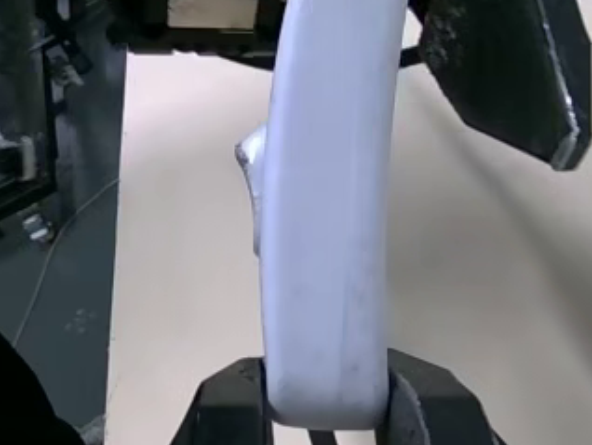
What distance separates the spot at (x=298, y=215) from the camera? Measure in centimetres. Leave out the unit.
8.6
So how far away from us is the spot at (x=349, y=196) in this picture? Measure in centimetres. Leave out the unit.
8.7
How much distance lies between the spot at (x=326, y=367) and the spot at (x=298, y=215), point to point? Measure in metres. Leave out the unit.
0.018
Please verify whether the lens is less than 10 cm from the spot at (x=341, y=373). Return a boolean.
true
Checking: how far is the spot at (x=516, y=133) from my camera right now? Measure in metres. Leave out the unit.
0.112
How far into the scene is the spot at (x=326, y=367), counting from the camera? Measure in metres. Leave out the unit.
0.083
